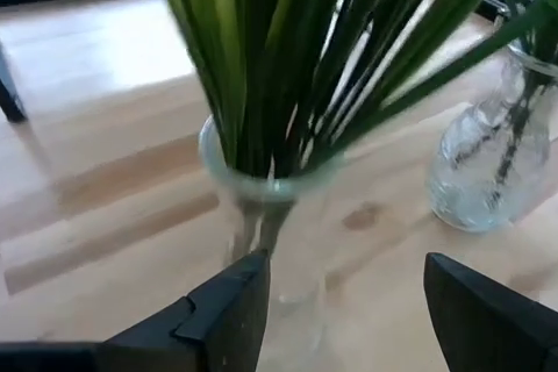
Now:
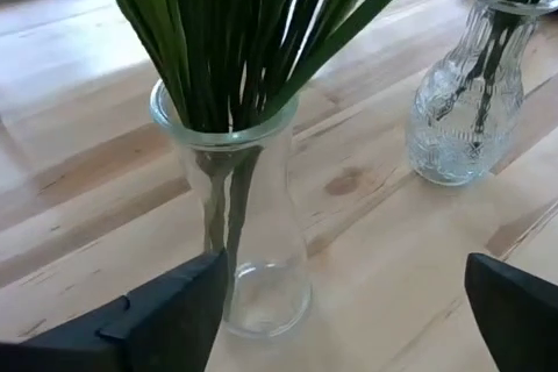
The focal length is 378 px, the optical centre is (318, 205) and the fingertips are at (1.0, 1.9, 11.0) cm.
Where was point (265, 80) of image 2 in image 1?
[313, 132]
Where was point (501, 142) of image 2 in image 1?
[523, 194]
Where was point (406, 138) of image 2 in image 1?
[427, 180]
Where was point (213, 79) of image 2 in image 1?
[264, 129]
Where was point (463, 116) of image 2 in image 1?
[487, 165]
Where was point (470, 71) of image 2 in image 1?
[499, 123]
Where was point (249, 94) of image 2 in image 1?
[294, 139]
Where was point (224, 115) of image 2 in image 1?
[268, 161]
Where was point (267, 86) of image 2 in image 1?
[314, 138]
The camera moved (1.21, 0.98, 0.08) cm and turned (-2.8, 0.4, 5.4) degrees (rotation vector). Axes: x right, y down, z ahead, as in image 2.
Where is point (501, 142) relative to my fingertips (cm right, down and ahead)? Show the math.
Match in image 1: (523, 194)
Lens distortion: small
Without the rotation = (523, 194) rotated by (2.8, -0.4, -5.4) degrees = (518, 156)
Shift in x = 518 − 501 = 17 px
Pixels from centre = 518 − 318 = 200 px
Depth = (focal length × move right − pixels from centre × move ahead) ÷ shift = (378 × 1.21 − 200 × 0.08) ÷ 17 = (457.38 − 16) ÷ 17 = 441.38 ÷ 17 = 26.0 cm
Right of the camera = (x − centre x) × depth ÷ focal length = (501 − 318) × 26.0 ÷ 378 = 12.6 cm
Down from the camera = (y − centre y) × depth ÷ focal length = (142 − 205) × 26.0 ÷ 378 = -4.3 cm
Offset = (right, down, depth) − fingertips = (12.6, -4.3, 26.0) − (1.0, 1.9, 11.0) = (11.6, -6.2, 15.0) cm
If I closed now, would that point be between the fingertips? no
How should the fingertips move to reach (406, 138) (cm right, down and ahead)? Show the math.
Match in image 1: (427, 180)
Lens distortion: small
Without the rotation = (427, 180) rotated by (2.8, -0.4, -5.4) degrees = (421, 151)
Shift in x = 421 − 406 = 15 px
Pixels from centre = 421 − 318 = 103 px
Depth = (focal length × move right − pixels from centre × move ahead) ÷ shift = (378 × 1.21 − 103 × 0.08) ÷ 15 = (457.38 − 8.24) ÷ 15 = 449.14 ÷ 15 = 29.9 cm
Right of the camera = (x − centre x) × depth ÷ focal length = (406 − 318) × 29.9 ÷ 378 = 7.0 cm
Down from the camera = (y − centre y) × depth ÷ focal length = (138 − 205) × 29.9 ÷ 378 = -5.3 cm
Offset = (right, down, depth) − fingertips = (7.0, -5.3, 29.9) − (1.0, 1.9, 11.0) = (6.0, -7.2, 18.9) cm
If I closed now, would that point be between the fingertips? no
